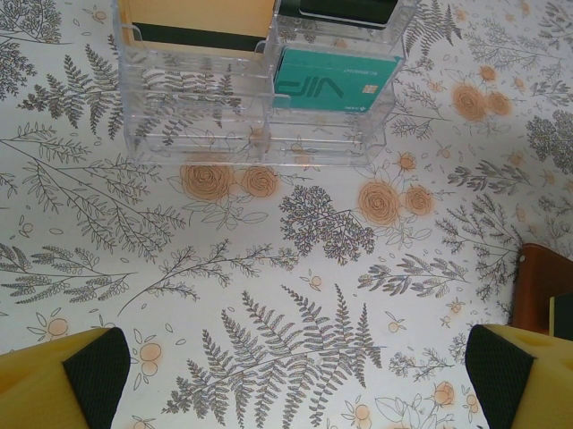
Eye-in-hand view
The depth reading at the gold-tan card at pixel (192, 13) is 215 millimetres.
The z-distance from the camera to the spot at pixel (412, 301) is 288 millimetres.
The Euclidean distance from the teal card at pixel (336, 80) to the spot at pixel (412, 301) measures 186 millimetres.
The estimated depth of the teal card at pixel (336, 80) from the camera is 258 millimetres.
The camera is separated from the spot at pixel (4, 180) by 228 millimetres.
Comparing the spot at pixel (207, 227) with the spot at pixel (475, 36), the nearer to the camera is the spot at pixel (207, 227).
